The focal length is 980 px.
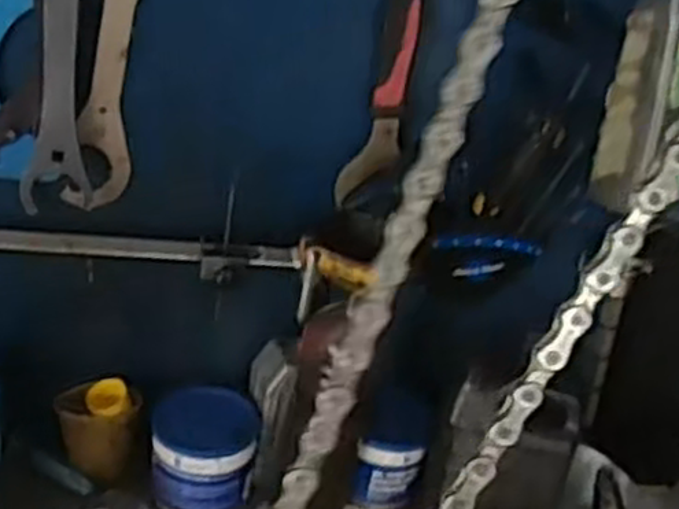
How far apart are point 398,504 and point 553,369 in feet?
2.526

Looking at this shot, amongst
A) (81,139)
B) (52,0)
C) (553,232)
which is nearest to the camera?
(52,0)

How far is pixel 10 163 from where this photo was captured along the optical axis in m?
0.852

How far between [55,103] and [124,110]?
0.063m

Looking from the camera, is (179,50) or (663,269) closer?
(179,50)

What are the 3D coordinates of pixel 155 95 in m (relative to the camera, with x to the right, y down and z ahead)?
(-0.163, -0.141, 0.868)

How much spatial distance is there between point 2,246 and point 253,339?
0.258 metres

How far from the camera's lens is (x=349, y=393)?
0.871 ft

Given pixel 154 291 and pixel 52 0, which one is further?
pixel 154 291

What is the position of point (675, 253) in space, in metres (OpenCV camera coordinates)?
(0.351, -0.001, 1.049)

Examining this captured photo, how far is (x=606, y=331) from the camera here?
1.020 metres

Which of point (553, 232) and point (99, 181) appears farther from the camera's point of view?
point (553, 232)

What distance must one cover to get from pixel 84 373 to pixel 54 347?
39mm

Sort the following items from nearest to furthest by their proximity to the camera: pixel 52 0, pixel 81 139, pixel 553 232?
pixel 52 0 < pixel 81 139 < pixel 553 232

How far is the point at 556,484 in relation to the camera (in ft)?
3.063

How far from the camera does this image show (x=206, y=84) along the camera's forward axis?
871 millimetres

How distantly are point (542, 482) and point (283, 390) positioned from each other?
0.853ft

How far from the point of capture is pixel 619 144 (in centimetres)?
73.7

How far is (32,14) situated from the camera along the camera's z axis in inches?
31.66

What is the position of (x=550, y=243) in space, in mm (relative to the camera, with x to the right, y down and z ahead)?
(208, -10, 981)

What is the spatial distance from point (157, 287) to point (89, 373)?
0.115m

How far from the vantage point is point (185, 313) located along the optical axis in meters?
0.940

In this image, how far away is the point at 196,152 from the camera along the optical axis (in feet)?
2.923
